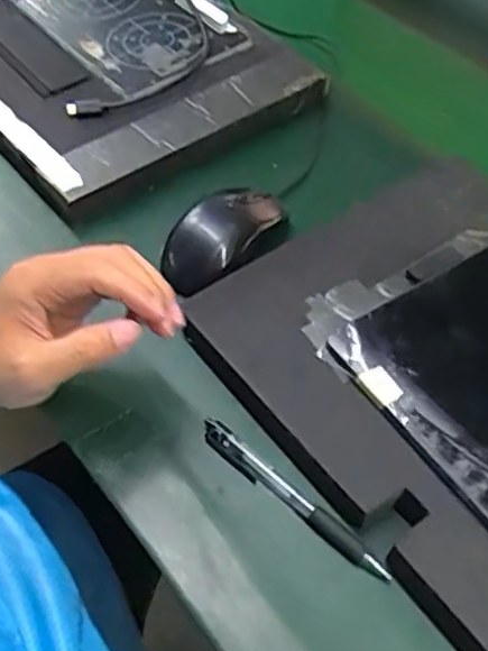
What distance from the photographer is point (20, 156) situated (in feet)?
1.82

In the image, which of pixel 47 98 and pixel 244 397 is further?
pixel 47 98

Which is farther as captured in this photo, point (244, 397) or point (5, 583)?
point (5, 583)

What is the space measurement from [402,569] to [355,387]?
0.11m

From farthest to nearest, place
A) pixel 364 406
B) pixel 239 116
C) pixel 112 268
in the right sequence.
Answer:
pixel 239 116 → pixel 364 406 → pixel 112 268

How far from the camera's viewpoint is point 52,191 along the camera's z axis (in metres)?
0.54

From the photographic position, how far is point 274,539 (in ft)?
1.29

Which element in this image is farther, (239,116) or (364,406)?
(239,116)

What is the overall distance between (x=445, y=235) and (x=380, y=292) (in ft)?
0.24

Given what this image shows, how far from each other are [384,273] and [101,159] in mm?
235

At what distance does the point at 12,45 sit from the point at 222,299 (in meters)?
0.33

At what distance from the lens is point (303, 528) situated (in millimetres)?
397

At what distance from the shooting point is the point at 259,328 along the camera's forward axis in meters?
0.45

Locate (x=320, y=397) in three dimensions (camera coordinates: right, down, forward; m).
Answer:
(0.046, 0.044, 0.422)

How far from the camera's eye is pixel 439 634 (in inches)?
14.21

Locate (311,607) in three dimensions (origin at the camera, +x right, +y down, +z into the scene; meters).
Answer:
(0.036, 0.152, 0.369)

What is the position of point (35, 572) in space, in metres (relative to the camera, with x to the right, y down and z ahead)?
(-0.167, 0.198, 0.540)

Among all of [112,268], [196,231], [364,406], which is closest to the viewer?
[112,268]

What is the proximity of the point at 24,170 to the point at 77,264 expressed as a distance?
0.770 ft

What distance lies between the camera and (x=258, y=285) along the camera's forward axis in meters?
0.48

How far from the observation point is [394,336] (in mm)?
444

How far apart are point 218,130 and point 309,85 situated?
9.6 centimetres

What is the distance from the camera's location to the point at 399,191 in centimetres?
55.7
